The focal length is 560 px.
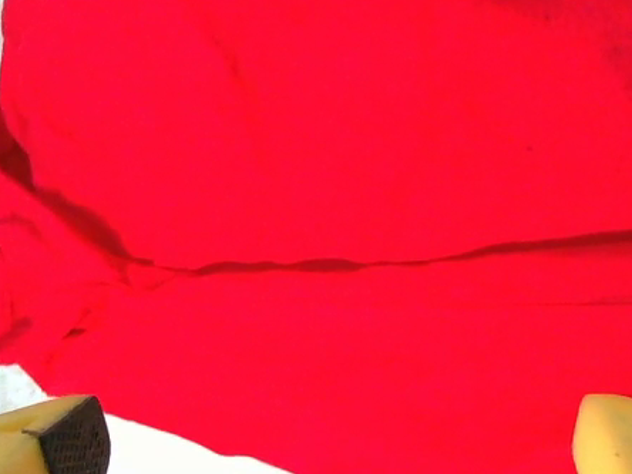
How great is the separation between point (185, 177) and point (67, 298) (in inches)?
5.87

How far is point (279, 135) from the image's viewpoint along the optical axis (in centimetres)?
31.3

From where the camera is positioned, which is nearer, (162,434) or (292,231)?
(292,231)

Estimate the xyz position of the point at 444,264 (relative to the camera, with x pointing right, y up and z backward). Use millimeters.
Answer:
(60, -12, -259)

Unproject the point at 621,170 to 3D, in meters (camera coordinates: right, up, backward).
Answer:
(0.121, 0.026, -0.214)

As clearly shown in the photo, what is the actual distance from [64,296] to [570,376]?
354 millimetres

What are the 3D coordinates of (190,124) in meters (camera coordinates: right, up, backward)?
(-0.079, 0.071, -0.351)

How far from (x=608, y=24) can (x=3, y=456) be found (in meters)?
0.239

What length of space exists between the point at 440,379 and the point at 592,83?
145mm

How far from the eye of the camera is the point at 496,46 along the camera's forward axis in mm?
241

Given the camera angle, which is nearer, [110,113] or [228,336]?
[228,336]

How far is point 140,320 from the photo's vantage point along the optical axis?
1.284 ft

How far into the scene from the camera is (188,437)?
0.371m

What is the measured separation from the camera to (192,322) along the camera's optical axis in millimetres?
360

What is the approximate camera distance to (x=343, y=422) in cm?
29.8

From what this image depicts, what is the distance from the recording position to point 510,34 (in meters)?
0.237

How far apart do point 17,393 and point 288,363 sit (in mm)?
337

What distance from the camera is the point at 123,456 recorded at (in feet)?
1.401

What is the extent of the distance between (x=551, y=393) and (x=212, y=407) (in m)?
0.209

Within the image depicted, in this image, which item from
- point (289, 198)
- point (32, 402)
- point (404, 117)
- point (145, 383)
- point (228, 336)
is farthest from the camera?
point (32, 402)

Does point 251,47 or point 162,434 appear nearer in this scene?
point 251,47

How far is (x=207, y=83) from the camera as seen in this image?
0.341 metres

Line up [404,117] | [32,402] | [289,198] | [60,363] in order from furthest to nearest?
[32,402] > [60,363] > [289,198] > [404,117]
